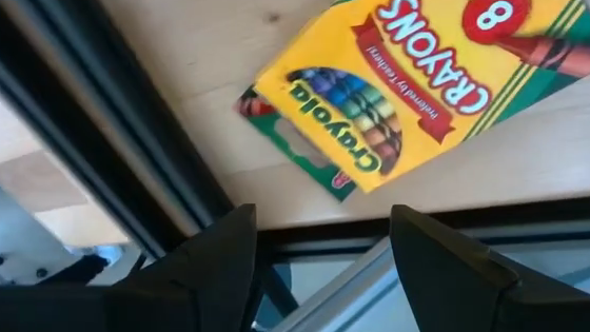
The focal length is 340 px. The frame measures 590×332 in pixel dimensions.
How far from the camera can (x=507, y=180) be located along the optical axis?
0.508ft

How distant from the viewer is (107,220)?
23.6cm

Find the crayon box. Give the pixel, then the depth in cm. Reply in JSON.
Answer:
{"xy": [414, 63], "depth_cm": 12.2}

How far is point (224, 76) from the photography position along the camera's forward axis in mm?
154

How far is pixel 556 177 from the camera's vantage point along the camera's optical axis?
0.487ft

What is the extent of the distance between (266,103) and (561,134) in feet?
0.397

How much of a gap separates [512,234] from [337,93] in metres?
0.116

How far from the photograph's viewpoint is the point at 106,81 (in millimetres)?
150

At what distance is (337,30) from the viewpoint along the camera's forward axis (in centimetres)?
12.1

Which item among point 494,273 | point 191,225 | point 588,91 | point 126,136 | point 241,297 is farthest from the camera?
point 191,225

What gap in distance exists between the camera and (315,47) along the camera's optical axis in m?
0.127

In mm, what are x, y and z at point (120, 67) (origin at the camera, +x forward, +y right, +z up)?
(153, -80, 45)

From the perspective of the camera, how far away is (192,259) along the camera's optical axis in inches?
2.64

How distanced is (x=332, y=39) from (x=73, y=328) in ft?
0.375

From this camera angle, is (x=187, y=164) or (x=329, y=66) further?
(x=187, y=164)

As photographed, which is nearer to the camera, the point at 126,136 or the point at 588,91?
the point at 588,91

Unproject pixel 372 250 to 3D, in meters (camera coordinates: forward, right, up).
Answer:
(0.183, 0.041, -0.045)

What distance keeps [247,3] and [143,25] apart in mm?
50
